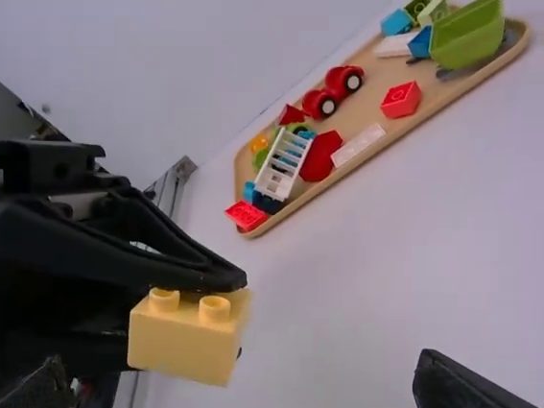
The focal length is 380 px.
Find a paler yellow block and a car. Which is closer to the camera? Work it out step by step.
Paler yellow block: at (184, 335), depth ~ 11.2 cm
Car: at (344, 79), depth ~ 53.2 cm
Comparison: 11.2 < 53.2
Closer: paler yellow block
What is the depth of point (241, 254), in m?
0.491
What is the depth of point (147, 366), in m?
0.115
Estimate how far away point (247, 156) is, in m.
0.673
